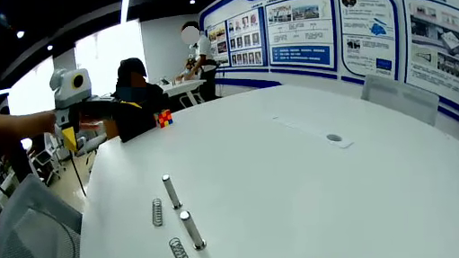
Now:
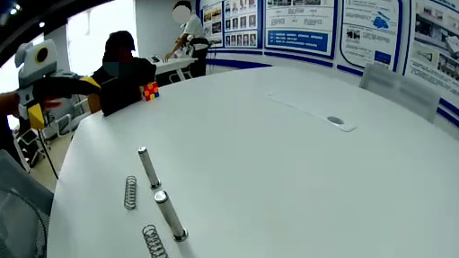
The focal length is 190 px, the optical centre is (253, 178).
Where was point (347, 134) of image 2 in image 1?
[346, 150]
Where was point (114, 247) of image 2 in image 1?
[145, 256]
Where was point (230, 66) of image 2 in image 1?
[239, 85]
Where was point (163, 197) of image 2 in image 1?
[186, 215]
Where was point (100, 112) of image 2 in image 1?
[117, 138]
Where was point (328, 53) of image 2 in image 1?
[331, 65]
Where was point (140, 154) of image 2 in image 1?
[164, 181]
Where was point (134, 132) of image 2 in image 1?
[153, 159]
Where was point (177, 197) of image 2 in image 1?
[197, 215]
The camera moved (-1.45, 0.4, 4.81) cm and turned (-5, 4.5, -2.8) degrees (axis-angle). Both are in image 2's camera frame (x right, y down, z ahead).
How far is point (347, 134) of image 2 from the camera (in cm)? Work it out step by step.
Same point in image 1: (346, 150)
Lens distortion: too large to triangulate
Depth ≈ 34.5 cm
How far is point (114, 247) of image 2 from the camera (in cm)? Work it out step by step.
Same point in image 1: (145, 256)
Lens distortion: too large to triangulate
Depth ≈ 15.4 cm
